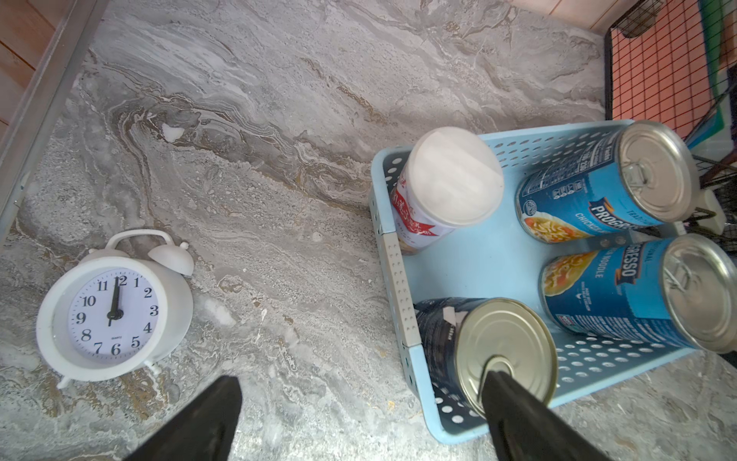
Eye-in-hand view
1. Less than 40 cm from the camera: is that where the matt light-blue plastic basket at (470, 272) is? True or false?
true
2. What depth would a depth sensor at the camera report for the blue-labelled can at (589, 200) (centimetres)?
23.1 cm
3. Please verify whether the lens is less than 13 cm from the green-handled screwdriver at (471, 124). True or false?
not in frame
